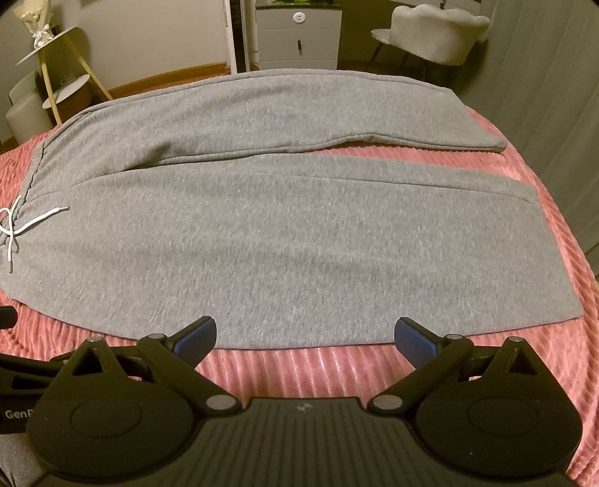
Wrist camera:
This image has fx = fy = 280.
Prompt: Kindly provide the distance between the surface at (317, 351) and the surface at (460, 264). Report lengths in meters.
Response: Around 0.200 meters

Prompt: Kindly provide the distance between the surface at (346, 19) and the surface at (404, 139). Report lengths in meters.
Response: Around 1.190 meters

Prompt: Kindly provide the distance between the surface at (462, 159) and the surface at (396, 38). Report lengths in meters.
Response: Around 1.057 meters

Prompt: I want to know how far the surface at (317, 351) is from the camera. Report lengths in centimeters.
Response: Around 26.0 centimeters

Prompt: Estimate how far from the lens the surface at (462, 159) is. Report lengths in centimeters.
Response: Around 41.3 centimeters

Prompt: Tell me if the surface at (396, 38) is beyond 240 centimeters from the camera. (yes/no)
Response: No

